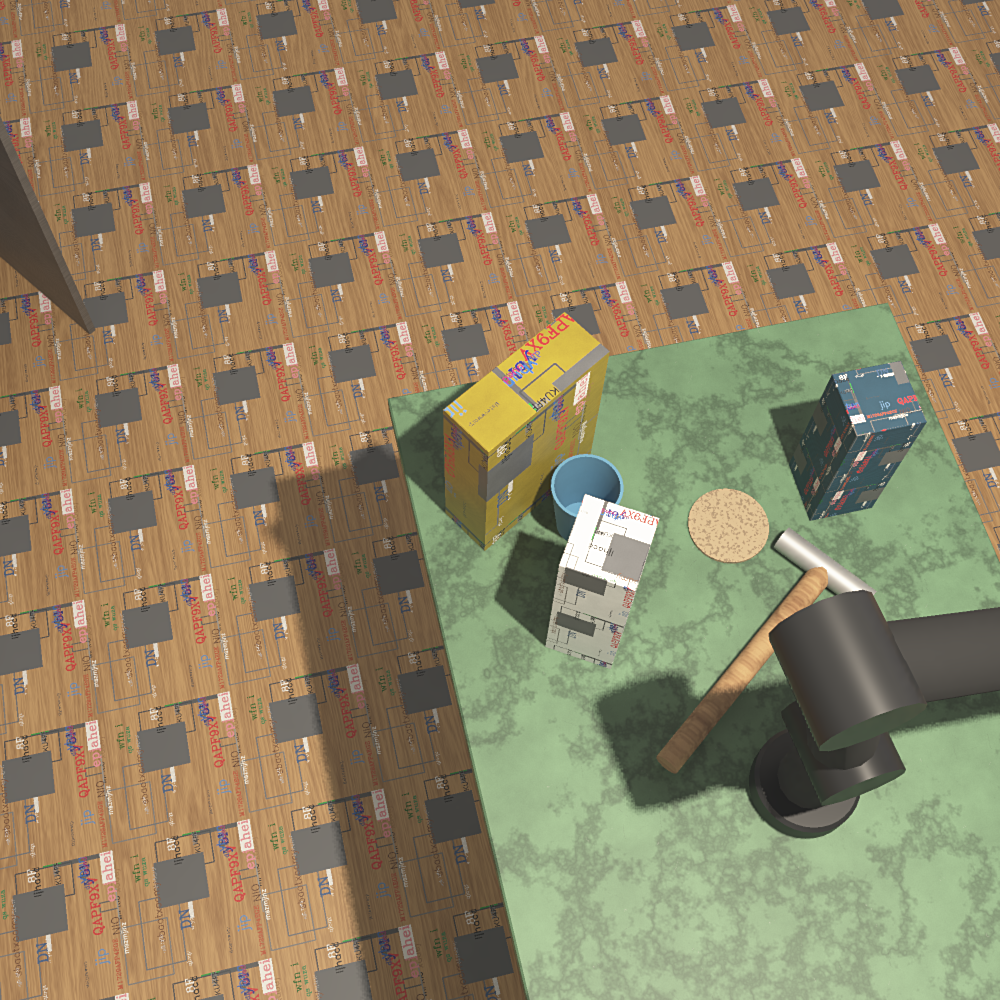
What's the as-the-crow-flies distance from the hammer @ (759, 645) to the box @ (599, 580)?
approx 0.26 m

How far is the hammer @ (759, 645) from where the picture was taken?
Estimated at 1.34 m.

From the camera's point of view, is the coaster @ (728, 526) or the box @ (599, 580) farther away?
The coaster is further away.

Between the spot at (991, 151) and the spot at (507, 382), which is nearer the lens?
That would be the spot at (507, 382).

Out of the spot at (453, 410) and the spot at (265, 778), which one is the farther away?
The spot at (265, 778) is the more distant one.

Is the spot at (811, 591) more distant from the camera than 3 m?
No

